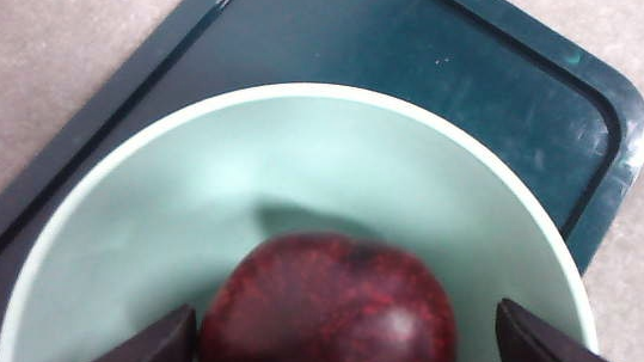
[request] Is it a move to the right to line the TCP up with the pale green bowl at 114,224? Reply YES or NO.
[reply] NO
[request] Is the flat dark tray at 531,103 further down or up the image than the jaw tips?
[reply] Up
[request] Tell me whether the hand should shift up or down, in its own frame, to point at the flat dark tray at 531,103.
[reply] Up
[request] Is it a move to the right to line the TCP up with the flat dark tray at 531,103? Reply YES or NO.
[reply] YES
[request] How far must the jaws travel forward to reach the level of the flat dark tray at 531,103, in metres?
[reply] Approximately 0.087 metres
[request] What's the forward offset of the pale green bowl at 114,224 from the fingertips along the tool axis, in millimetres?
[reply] Approximately 12 millimetres
